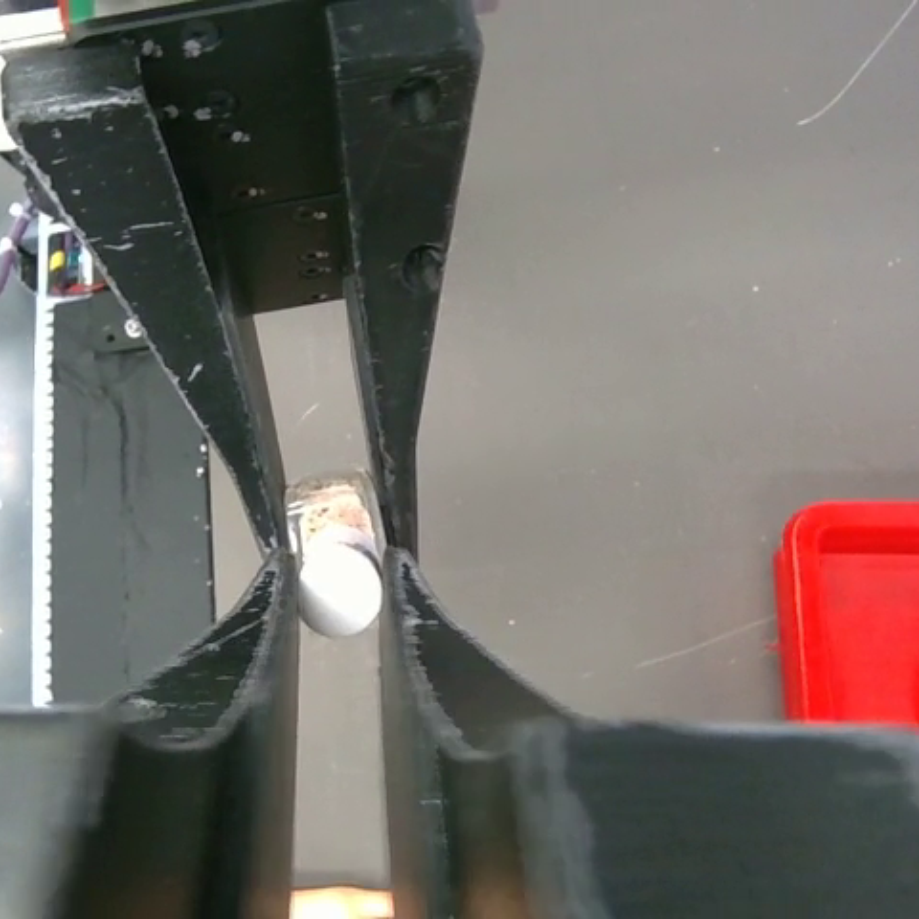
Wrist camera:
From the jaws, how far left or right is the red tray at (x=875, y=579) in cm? 30.7 centimeters right.
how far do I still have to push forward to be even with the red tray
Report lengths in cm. Approximately 14.9 centimeters.
